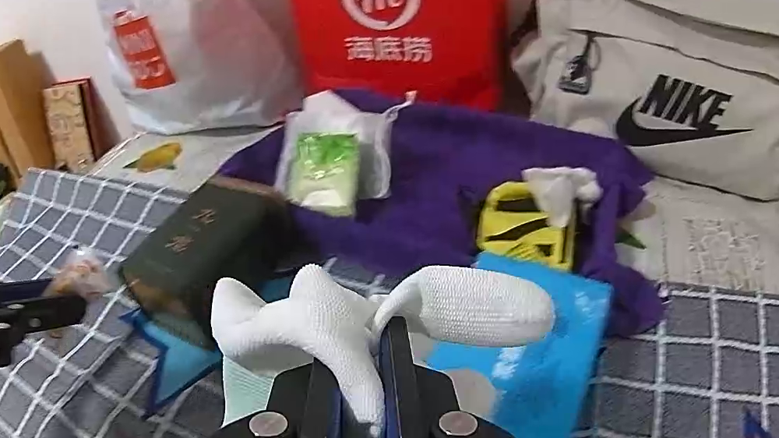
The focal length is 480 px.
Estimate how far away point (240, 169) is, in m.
0.44
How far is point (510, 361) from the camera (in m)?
0.23
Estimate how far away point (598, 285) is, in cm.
25.7
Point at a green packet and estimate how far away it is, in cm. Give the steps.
Pixel: (323, 174)
Endpoints: (290, 169), (357, 176)
Span in pixels = sqrt((357 - 290)^2 + (176 - 169)^2) = 67 px
Real span: about 6.0 cm
Distance = focal length * real span / span in pixels = 480 * 6.0 / 67 = 43.0 cm
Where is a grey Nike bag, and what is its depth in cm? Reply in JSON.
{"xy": [657, 65], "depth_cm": 37.2}
